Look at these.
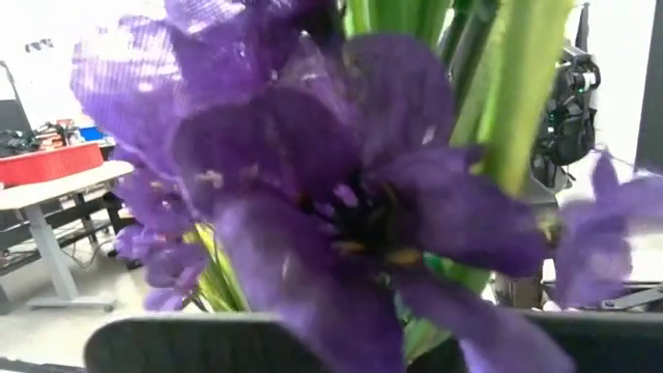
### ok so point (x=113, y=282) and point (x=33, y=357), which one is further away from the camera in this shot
point (x=113, y=282)

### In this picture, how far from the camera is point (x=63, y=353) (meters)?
1.82

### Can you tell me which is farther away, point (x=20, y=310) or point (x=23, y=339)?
point (x=20, y=310)

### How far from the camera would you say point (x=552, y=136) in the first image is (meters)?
1.41

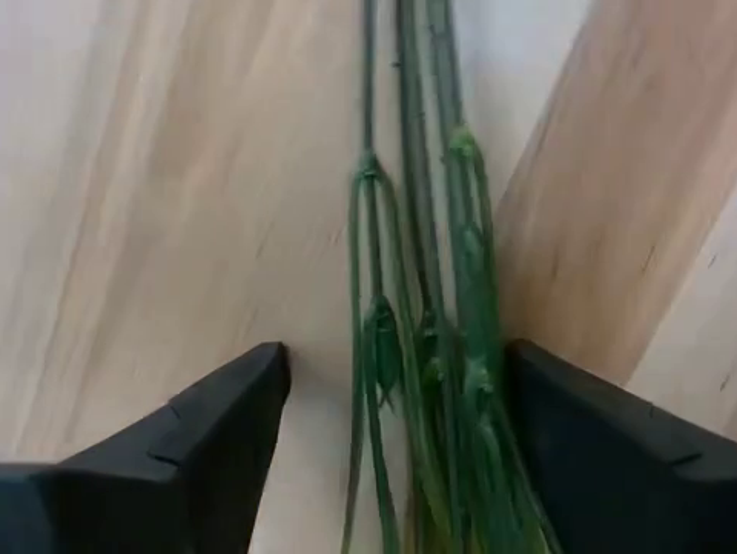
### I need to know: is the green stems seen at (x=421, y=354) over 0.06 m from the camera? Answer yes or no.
Yes

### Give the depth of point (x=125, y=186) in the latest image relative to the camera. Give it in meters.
0.09

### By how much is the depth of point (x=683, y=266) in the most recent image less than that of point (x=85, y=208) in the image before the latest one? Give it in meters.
2.75

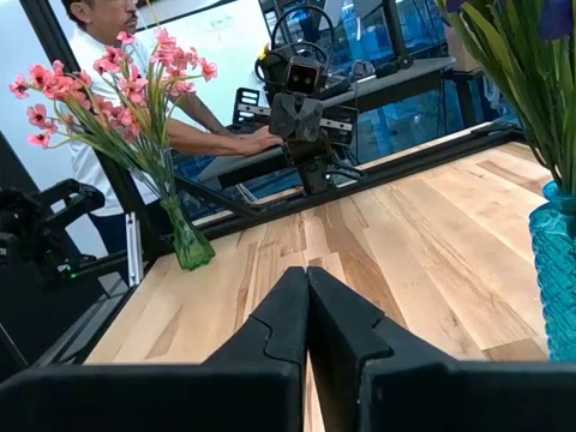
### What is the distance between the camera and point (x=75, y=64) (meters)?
0.68

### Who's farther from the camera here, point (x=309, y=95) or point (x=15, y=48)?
point (x=15, y=48)

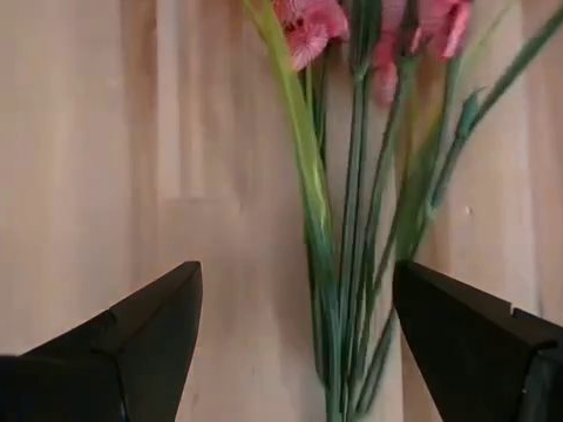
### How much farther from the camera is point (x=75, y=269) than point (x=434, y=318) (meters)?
0.06

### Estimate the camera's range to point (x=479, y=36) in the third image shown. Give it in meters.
0.21

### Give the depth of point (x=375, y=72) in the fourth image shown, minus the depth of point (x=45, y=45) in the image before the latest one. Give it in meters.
-0.52

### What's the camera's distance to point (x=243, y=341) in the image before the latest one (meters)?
0.06

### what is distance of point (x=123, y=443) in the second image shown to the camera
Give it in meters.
0.06

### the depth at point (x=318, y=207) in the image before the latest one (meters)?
0.76

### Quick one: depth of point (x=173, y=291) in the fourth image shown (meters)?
0.08

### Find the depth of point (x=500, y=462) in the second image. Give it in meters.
0.09

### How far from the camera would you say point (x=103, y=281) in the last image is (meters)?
0.14

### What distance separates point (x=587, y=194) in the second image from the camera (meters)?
0.09

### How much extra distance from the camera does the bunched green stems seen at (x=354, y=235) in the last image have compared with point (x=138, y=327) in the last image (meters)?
0.07

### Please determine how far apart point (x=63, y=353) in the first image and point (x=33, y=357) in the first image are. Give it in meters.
0.15

